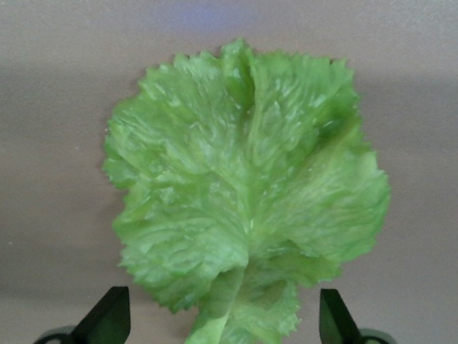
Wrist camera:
the lettuce width (real): 0.108 m
